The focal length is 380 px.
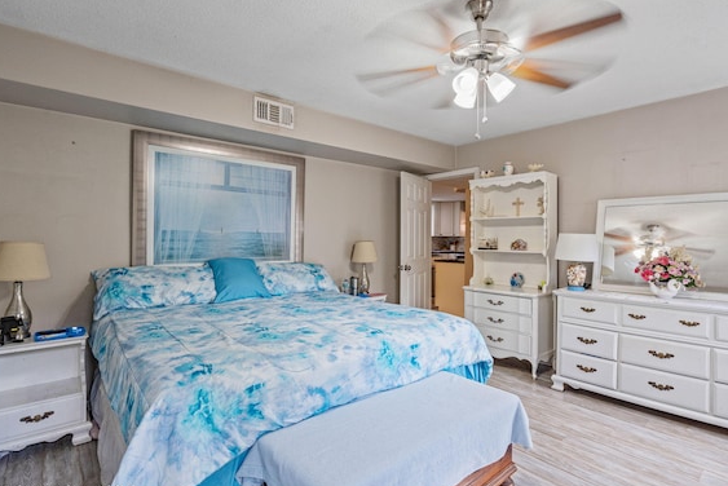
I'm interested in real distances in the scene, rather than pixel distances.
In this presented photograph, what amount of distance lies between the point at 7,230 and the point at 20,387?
1.03m

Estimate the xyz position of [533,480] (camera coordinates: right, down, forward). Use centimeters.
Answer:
(90, 126, 201)

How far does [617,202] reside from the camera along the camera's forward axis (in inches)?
131

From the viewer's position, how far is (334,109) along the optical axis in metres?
3.53

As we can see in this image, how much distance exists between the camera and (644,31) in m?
2.10

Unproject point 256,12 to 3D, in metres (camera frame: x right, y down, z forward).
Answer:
(-0.56, -1.22, 2.03)

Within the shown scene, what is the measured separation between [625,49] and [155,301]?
11.6 feet

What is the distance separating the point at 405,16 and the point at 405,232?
2848mm

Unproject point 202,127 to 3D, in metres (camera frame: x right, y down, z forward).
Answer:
(-1.31, -0.94, 3.15)

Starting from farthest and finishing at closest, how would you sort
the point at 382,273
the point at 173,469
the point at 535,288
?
1. the point at 382,273
2. the point at 535,288
3. the point at 173,469

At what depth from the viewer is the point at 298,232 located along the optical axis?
397 cm

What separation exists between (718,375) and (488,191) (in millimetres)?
2558

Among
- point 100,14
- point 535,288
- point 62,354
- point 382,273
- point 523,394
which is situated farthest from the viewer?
point 382,273

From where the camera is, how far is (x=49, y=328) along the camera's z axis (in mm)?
2803

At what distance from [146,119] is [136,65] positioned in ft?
1.39

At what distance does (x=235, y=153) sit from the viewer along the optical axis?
3.59 m

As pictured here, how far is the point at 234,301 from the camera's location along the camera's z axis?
3.08 meters

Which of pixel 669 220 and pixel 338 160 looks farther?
pixel 338 160

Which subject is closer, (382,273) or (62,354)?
(62,354)

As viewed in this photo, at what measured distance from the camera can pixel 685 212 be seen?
2.95 m

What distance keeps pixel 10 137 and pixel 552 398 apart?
14.4ft

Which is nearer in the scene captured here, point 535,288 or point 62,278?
point 62,278

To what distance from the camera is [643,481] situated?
1973 mm
